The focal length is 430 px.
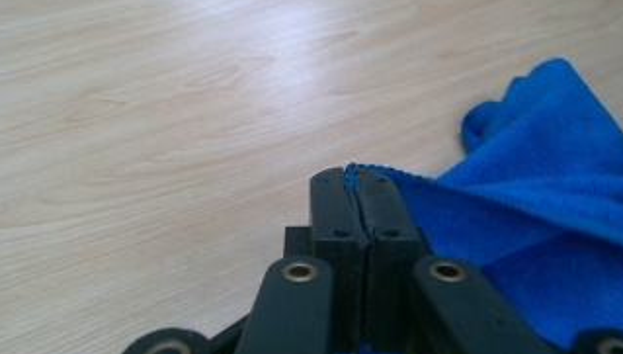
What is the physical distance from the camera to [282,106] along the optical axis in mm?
255

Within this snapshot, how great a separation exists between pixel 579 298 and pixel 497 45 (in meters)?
0.22

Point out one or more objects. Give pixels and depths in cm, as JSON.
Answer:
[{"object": "cloth", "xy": [553, 200], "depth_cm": 15.7}]

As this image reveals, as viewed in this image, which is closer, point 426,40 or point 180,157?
point 180,157

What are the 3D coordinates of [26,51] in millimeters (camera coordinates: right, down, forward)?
(-184, -81, 269)

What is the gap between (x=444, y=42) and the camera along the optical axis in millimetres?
317

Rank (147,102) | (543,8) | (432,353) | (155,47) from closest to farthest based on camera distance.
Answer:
(432,353) < (147,102) < (155,47) < (543,8)

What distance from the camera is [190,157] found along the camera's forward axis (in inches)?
8.80

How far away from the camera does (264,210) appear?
206mm

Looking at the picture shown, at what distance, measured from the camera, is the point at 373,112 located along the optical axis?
259 millimetres

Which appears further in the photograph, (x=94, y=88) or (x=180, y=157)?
(x=94, y=88)

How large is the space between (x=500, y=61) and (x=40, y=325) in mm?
316

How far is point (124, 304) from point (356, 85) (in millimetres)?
185

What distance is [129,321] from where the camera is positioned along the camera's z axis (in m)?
0.17

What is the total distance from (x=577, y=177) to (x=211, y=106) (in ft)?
0.62

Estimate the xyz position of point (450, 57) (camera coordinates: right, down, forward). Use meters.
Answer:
(0.099, -0.085, 0.304)

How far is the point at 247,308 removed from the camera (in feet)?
0.57

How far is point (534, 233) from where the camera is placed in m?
0.15
